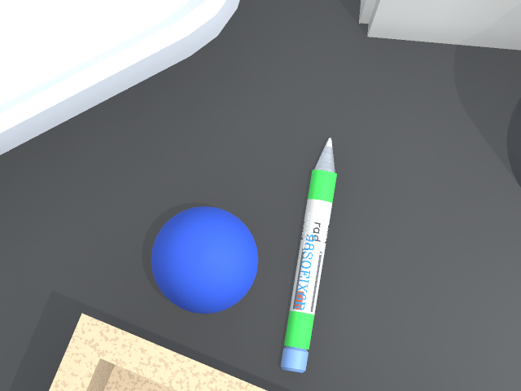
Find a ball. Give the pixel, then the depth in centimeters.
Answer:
(204, 260), 60.4 centimeters

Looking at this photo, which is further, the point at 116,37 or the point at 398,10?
the point at 116,37

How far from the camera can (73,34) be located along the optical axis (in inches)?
25.47

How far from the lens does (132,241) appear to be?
0.64 m

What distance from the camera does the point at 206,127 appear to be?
0.65 metres

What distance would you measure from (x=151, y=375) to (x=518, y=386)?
150mm

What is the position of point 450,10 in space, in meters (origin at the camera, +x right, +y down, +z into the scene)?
(0.064, -0.062, 0.595)

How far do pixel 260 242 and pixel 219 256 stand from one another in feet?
0.13

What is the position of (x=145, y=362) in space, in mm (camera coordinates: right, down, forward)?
(-36, 53, 560)

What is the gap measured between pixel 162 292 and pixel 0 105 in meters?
0.09

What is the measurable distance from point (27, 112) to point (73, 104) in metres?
0.02

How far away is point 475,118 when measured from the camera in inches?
25.52

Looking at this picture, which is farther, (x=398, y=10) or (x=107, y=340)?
(x=398, y=10)

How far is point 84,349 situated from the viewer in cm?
56.1

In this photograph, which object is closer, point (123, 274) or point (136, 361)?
point (136, 361)

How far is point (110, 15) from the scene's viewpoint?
2.125 feet

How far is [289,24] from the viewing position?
651mm

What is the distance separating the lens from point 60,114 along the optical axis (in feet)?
2.07
